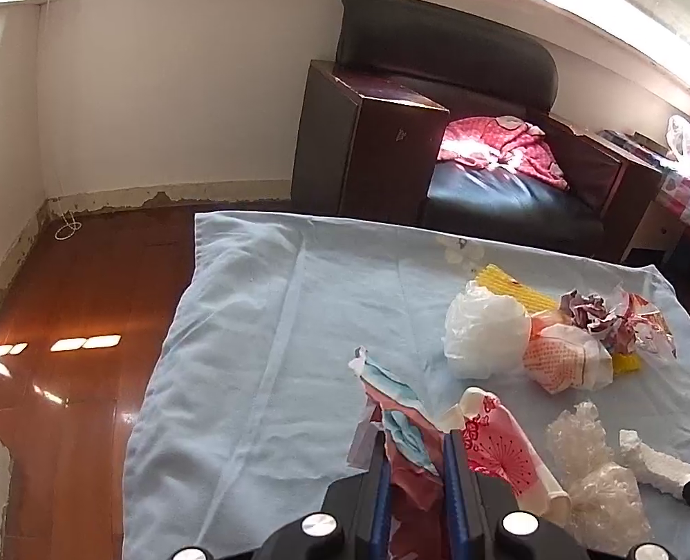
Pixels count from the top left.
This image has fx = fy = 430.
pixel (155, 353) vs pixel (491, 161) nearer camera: Pixel (155, 353)
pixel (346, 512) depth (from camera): 8 centimeters
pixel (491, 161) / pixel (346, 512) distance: 123 centimeters
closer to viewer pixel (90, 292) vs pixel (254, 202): Pixel (90, 292)
